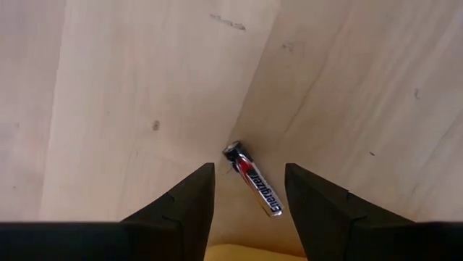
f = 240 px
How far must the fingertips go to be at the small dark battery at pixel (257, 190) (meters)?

0.015

